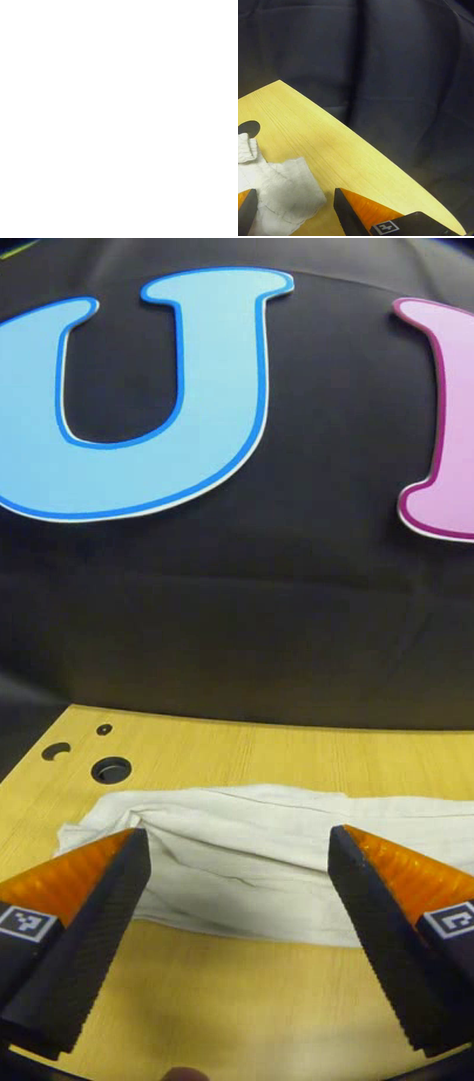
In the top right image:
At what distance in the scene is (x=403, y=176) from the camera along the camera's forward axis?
22.6 centimetres

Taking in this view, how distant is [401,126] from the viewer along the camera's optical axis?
43.9 centimetres

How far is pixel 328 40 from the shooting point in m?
0.359

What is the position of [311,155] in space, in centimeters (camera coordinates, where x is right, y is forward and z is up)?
(-7.0, 23.4, -7.0)

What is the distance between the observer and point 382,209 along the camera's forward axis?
100 mm

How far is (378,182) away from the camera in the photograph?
21.1cm

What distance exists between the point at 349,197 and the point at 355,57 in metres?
0.391

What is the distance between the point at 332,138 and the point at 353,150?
0.047m

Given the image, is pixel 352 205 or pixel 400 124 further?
pixel 400 124

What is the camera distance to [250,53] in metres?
0.259

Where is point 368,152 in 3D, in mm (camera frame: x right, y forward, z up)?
(24, 256, -65)

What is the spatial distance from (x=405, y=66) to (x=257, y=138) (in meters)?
0.391

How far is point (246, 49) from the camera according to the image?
243 millimetres

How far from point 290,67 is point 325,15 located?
0.650 feet

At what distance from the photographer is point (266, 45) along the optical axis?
10.96 inches

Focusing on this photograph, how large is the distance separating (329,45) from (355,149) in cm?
30.9

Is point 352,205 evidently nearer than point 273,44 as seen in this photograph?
Yes

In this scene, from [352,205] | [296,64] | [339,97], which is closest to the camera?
[352,205]

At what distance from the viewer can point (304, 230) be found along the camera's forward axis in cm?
13.4

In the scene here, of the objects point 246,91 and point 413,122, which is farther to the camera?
point 413,122

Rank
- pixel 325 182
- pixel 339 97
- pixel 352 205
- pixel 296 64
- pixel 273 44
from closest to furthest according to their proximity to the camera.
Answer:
pixel 352 205 < pixel 325 182 < pixel 273 44 < pixel 296 64 < pixel 339 97

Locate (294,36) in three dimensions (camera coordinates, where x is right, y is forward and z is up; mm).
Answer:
(-133, 320, 244)

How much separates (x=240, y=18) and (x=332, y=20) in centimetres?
22.7
